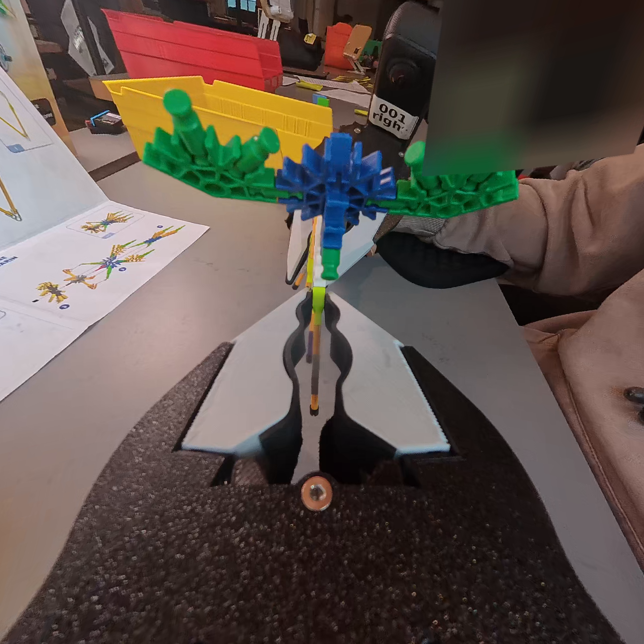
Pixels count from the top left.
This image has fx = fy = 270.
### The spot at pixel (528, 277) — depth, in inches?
15.1

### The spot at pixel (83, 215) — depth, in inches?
13.1

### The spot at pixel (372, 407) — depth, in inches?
2.9

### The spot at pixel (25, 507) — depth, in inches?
5.6

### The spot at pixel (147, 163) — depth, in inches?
3.4

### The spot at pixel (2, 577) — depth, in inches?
4.9

